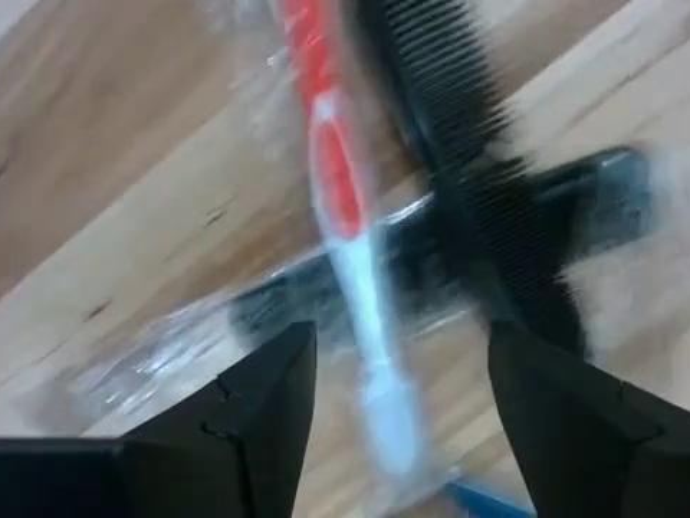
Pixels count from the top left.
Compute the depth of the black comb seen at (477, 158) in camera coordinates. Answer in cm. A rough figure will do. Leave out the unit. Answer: 12
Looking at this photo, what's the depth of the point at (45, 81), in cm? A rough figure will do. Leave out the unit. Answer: 11
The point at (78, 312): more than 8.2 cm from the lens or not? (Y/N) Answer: Y
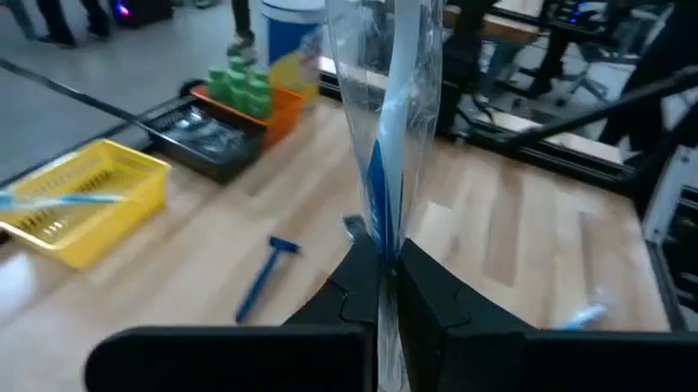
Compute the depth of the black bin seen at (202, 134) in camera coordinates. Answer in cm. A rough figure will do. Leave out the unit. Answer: 52
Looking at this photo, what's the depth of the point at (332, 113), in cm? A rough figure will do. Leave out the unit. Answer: 70
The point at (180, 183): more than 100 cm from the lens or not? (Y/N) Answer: N
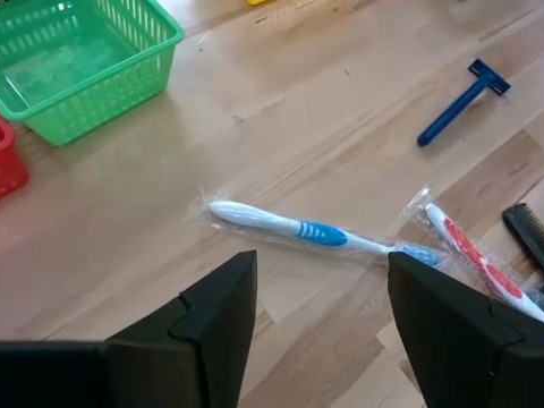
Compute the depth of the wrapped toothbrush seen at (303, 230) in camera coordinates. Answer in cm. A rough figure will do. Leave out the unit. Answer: 24
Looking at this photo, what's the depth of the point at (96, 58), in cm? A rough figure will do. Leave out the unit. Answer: 28
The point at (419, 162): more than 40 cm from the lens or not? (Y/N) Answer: N
